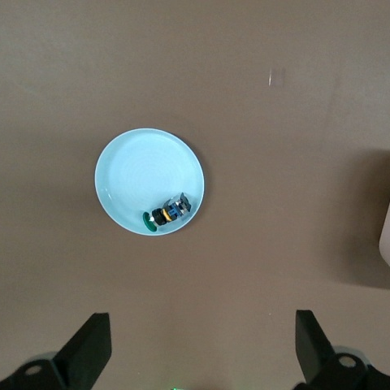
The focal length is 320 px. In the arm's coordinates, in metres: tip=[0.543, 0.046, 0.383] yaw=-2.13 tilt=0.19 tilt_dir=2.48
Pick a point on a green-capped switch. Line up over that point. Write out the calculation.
Green-capped switch: at (168, 214)
Spot straight below the gripper: (223, 173)
Gap right in the image ≈ -0.093 m
Gap up in the image ≈ -0.061 m
Image right, in the arm's axes = (cos(yaw), sin(yaw)) = (cos(-2.13), sin(-2.13)) = (-0.531, -0.848)
Image up, in the arm's axes = (-sin(yaw), cos(yaw)) = (0.848, -0.531)
Move = gap right × image right + gap up × image up = -0.093 × (-0.531, -0.848) + (-0.061) × (0.848, -0.531) = (-0.002, 0.111) m
Target = tip + move = (0.543, 0.046) + (-0.002, 0.111) = (0.541, 0.157) m
Length of the move = √((-0.002)² + 0.111²) = 0.111 m
Lined up before moving (within 0.02 m)? 0.111 ≥ 0.02, so no
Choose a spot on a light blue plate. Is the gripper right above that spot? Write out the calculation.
Light blue plate: at (125, 175)
Spot straight below the gripper: (223, 173)
Gap right in the image ≈ -0.168 m
Gap up in the image ≈ 0.000 m
Image right, in the arm's axes = (cos(yaw), sin(yaw)) = (cos(-2.13), sin(-2.13)) = (-0.531, -0.848)
Image up, in the arm's axes = (-sin(yaw), cos(yaw)) = (0.848, -0.531)
Move = gap right × image right + gap up × image up = -0.168 × (-0.531, -0.848) + 0.000 × (0.848, -0.531) = (0.089, 0.142) m
Target = tip + move = (0.543, 0.046) + (0.089, 0.142) = (0.632, 0.188) m
Length of the move = √(0.089² + 0.142²) = 0.168 m
Lined up (within 0.02 m)? 0.168 ≥ 0.02, so no
